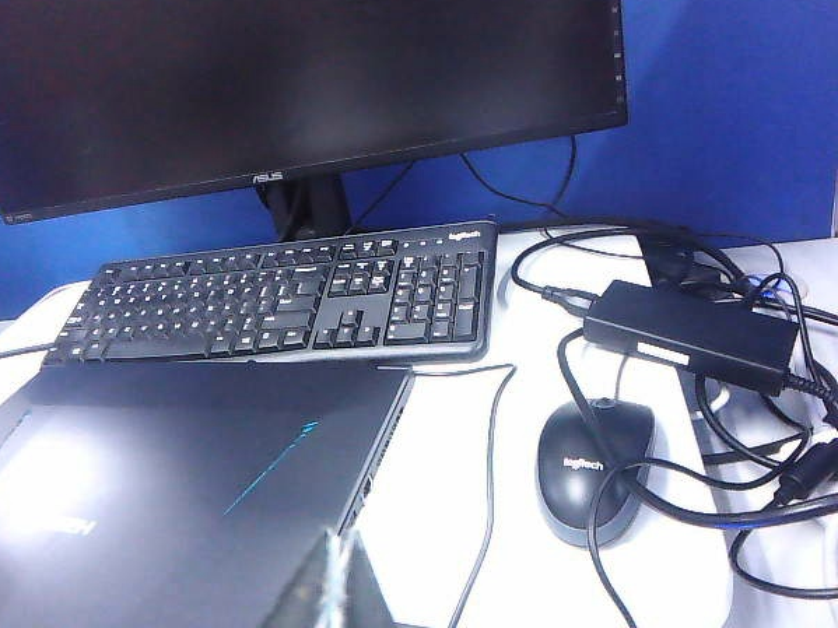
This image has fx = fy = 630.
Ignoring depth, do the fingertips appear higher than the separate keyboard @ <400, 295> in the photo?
no
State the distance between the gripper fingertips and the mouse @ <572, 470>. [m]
0.266 m
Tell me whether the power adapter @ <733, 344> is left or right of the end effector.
right
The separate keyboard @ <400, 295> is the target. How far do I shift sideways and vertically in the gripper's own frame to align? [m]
0.003 m to the right, 0.206 m down
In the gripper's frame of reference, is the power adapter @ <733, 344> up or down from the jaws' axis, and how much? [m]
0.168 m down
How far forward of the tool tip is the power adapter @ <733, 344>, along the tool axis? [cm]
28.2 cm
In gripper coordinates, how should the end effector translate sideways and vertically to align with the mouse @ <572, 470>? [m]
0.097 m to the right, 0.174 m down
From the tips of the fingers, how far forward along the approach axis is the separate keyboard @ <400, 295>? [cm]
39.8 cm
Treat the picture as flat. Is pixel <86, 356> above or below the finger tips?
above
